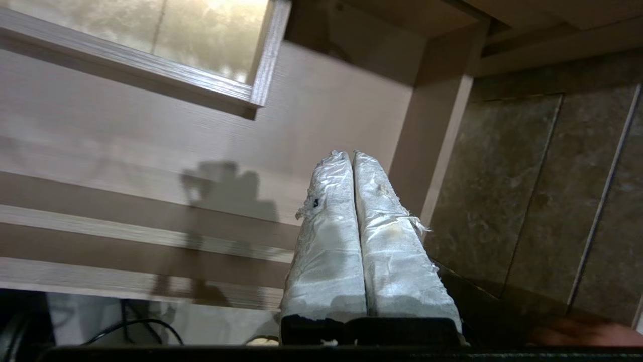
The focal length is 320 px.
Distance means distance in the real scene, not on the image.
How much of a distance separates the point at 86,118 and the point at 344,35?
36.7cm

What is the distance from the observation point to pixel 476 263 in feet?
1.614

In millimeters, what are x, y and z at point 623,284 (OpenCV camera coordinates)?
(303, 103, 317)

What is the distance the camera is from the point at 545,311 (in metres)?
0.379

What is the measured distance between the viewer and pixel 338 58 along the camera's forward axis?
48.8cm

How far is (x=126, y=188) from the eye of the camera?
0.426 meters

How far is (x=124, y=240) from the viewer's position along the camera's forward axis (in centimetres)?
33.9

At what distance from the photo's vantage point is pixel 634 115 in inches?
13.43

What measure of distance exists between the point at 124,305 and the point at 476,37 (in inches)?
25.59

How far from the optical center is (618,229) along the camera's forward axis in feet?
1.086

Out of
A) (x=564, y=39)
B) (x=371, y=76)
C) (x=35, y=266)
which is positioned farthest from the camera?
(x=371, y=76)

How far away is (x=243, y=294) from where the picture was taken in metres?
0.322

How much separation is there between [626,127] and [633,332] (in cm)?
20.9

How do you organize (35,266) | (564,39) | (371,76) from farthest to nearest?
(371,76), (564,39), (35,266)

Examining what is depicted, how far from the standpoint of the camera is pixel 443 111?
0.456m

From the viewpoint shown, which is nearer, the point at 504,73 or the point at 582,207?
the point at 582,207

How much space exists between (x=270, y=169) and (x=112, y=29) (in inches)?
15.72

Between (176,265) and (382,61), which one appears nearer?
(176,265)

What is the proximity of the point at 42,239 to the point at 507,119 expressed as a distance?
597 millimetres

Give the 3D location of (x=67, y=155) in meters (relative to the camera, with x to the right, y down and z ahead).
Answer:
(-0.317, -0.032, 0.397)

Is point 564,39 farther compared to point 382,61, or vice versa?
point 382,61

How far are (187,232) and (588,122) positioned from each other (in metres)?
0.493

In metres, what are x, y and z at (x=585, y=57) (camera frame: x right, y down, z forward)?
(0.328, -0.154, 0.393)
